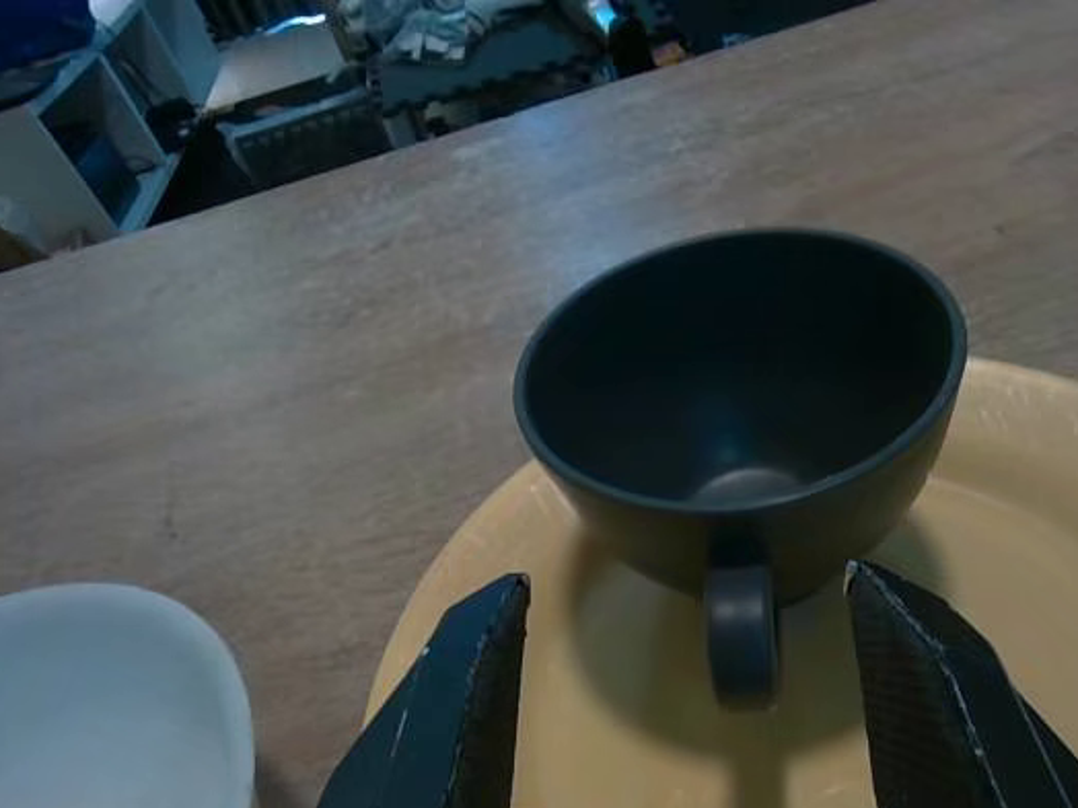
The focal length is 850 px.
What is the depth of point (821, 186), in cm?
39.2
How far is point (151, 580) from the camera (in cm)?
29.7
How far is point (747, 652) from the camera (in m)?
0.157
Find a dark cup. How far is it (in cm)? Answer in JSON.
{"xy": [741, 401], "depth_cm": 24.5}
